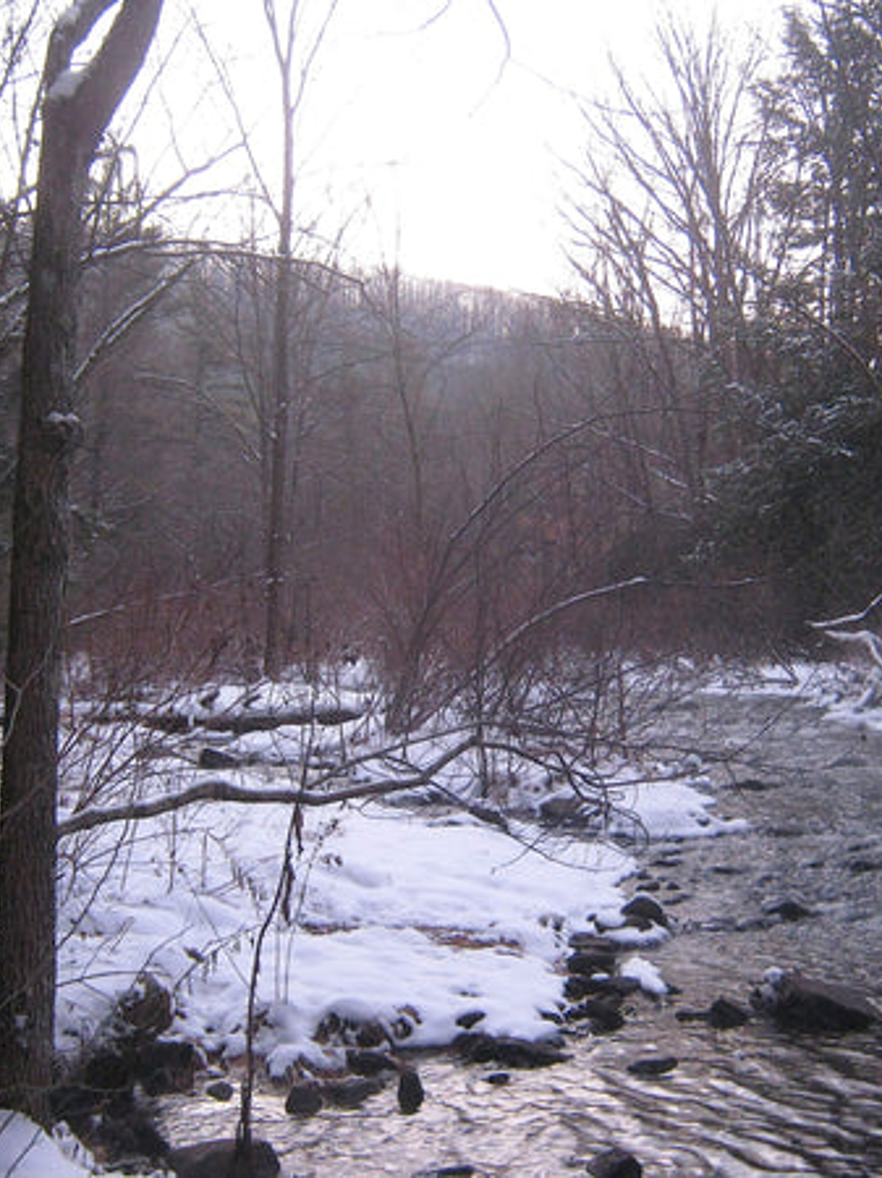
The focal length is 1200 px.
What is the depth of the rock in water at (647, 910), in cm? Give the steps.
Endpoints: (621, 913), (667, 915)
True size ≈ 29.9 cm
Size in the image = √((667 - 621)² + (915 - 913)²) = 46 px
Depth = focal length · true size / size in the image = 1200 · 29.9 / 46 = 780.0 cm
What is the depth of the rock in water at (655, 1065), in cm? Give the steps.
Endpoints: (627, 1068), (678, 1065)
True size ≈ 22.3 cm
Size in the image = √((678 - 627)² + (1068 - 1065)²) = 51 px
Depth = focal length · true size / size in the image = 1200 · 22.3 / 51 = 524.7 cm
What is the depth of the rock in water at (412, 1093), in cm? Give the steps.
Endpoints: (409, 1067), (409, 1115)
True size ≈ 20.0 cm
Size in the image = 1115 - 1067 = 48 px
Depth = focal length · true size / size in the image = 1200 · 20.0 / 48 = 500.0 cm
